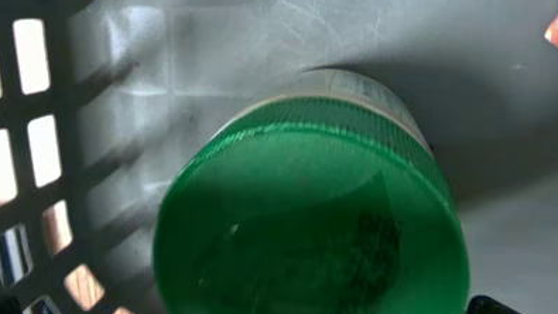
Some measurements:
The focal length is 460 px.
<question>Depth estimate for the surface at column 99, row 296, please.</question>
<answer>about 0.183 meters</answer>
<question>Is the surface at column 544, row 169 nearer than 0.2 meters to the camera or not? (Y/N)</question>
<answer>Y</answer>
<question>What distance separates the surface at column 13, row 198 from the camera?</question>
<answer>about 0.150 meters</answer>
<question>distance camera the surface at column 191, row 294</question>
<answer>about 0.101 meters</answer>
